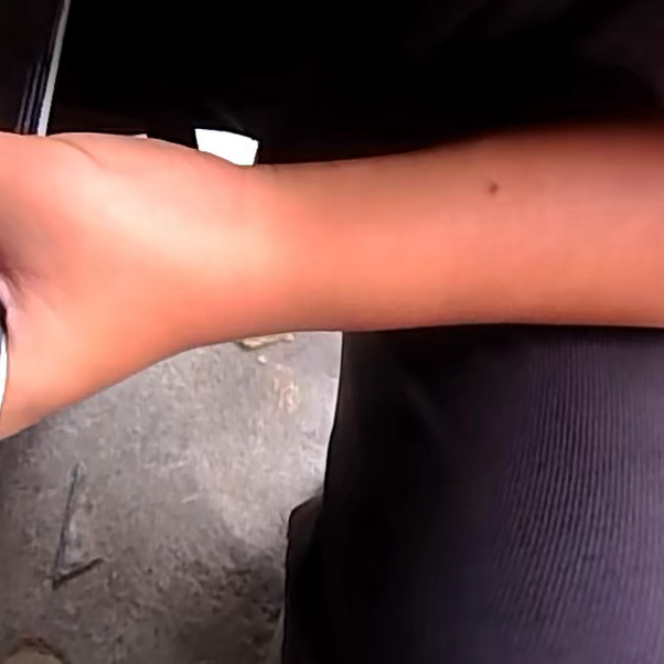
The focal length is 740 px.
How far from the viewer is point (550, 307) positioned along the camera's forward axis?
0.22 meters

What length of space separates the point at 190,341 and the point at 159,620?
562mm

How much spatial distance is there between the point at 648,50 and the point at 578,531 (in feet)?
0.42

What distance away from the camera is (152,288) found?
175 millimetres

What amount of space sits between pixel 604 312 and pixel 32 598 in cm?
62.2

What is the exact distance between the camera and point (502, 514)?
0.706ft

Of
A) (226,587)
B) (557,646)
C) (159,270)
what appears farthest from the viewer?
(226,587)

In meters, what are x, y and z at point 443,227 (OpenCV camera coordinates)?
(0.030, -0.030, 0.205)

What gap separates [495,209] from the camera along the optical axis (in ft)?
0.69

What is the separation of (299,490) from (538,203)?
55.5 centimetres

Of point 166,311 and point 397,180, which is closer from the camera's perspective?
point 166,311

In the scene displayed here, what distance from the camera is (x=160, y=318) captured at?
18.3 cm

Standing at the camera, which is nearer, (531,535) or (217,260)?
(217,260)

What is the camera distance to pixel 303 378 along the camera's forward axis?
0.76m

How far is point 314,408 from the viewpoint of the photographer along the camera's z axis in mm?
753

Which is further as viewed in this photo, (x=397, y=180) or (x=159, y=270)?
(x=397, y=180)

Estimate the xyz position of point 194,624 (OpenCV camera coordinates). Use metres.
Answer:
(-0.126, 0.261, 0.682)

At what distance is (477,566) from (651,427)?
0.07 meters

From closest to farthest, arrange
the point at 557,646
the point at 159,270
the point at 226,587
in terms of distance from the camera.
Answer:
the point at 159,270 < the point at 557,646 < the point at 226,587

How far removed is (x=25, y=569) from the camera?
682mm

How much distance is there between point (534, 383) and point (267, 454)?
52.7cm

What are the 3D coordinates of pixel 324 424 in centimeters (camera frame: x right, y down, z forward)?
(-0.9, 8.9, 74.6)

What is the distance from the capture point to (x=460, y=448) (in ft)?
0.77
